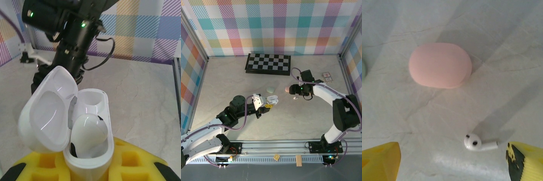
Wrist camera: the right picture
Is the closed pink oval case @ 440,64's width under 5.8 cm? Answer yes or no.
Yes.

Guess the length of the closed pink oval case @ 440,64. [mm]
It's about 61 mm long.

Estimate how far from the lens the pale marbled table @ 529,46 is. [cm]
It's roughly 13.1 cm from the lens.

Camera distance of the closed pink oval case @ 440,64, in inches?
Looks like 5.3 in.

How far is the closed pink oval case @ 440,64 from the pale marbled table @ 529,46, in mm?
Approximately 80 mm.

